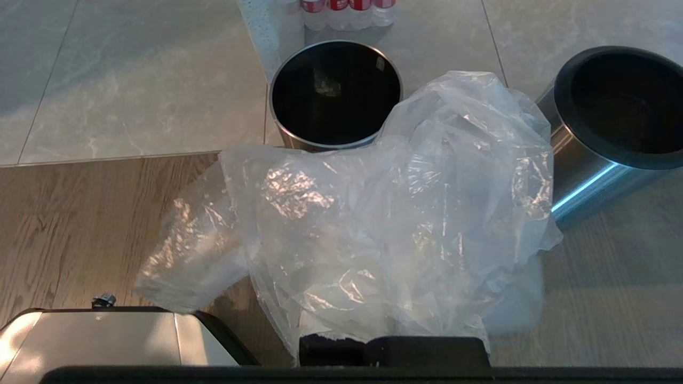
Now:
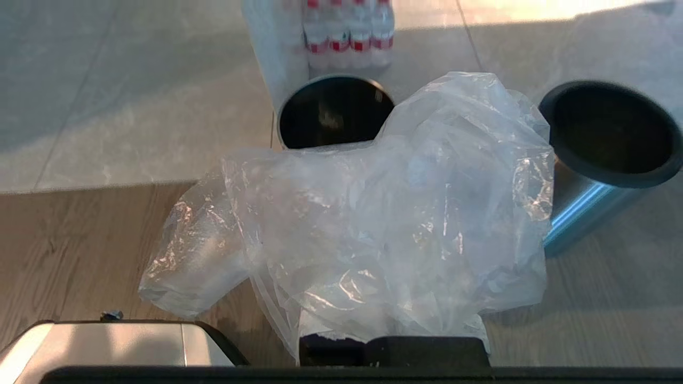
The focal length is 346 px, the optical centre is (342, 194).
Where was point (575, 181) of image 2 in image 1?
[591, 160]
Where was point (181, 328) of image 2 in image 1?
[176, 319]
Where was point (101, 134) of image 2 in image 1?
[85, 103]
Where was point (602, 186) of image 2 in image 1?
[619, 167]
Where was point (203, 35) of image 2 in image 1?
out of view
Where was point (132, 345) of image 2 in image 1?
[125, 337]
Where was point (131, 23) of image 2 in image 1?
out of view
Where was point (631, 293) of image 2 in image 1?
[636, 270]
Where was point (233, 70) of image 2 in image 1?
[223, 31]
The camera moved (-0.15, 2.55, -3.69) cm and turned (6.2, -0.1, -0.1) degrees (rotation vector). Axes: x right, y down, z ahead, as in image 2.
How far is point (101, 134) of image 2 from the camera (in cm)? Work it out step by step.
Same point in image 1: (85, 103)
Lens distortion: small
Corrected for the turn = (85, 103) rotated by (-6.2, 0.1, 0.1) degrees = (92, 142)
Parallax in x = 92 - 101 = -9 px, too small to triangulate
Estimated depth ≈ 97.6 cm
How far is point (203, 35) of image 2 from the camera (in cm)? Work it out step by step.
Same point in image 1: out of view, so can't triangulate
Estimated depth ≈ 117.1 cm
